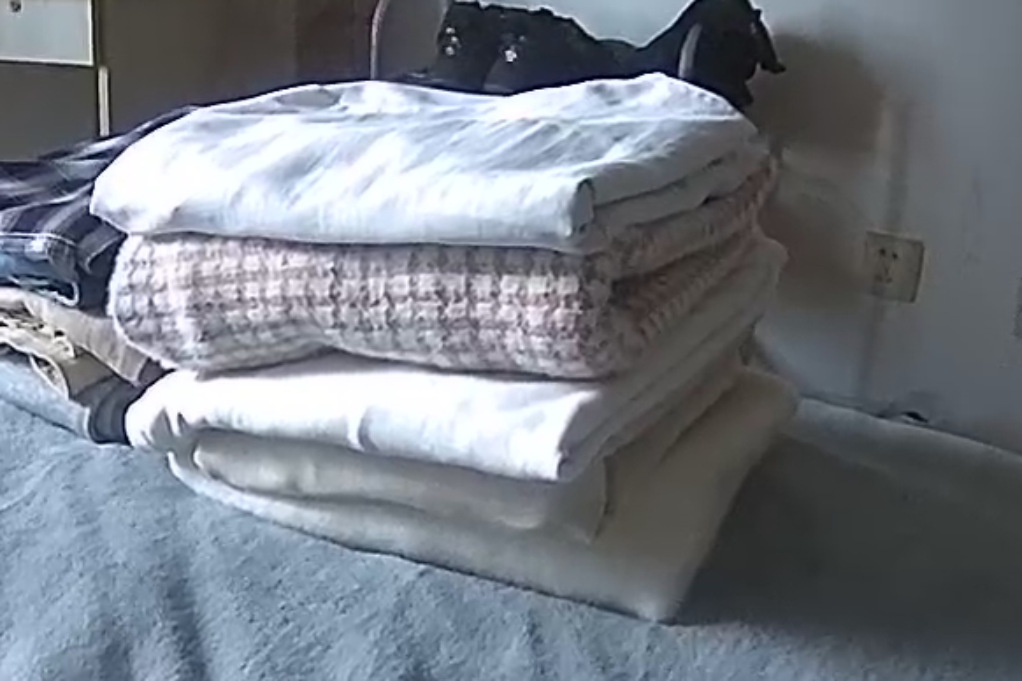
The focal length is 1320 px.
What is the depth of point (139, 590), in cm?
63.5
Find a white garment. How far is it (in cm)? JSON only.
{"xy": [362, 162], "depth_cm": 59.6}
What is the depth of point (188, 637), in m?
0.606
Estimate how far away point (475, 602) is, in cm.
64.3
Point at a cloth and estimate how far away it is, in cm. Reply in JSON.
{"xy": [215, 304], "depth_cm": 63.0}
